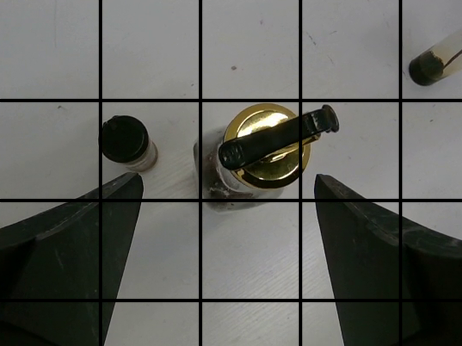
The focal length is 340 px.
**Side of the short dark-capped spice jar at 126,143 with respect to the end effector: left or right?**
left

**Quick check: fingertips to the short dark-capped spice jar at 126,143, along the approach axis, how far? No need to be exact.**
98 millimeters

